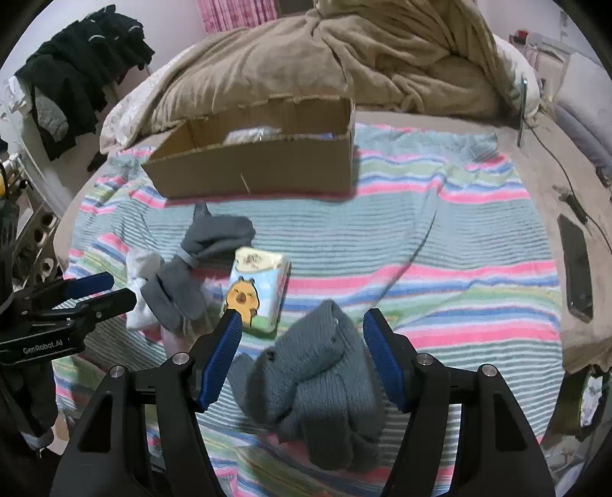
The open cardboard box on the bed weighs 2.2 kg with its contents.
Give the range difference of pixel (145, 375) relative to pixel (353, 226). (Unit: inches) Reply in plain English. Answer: -5.7 inches.
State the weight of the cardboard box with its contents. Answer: 2.2 kg
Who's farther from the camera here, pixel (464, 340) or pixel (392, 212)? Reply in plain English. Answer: That would be pixel (392, 212).
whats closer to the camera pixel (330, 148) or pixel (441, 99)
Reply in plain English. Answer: Pixel (330, 148), by the look of it.
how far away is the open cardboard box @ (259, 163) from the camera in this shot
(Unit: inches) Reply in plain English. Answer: About 8.5 inches.
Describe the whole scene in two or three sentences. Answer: A bed is covered with a striped cloth in pink, blue, green and grey, with a rumpled brown blanket piled at the back. An open cardboard box, crumpled grey and white cloth items and a small pack with a cartoon animal lie on it, and a dark phone-like object is at the right. Black gripper fingers with blue pads come in from the bottom and left, and dark clothes hang at the upper left.
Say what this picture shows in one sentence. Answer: Robot grippers with blue-padded fingers reach over a bed with a striped cover, where grey cloth items, a small pack with a cartoon animal and an open cardboard box are lying.
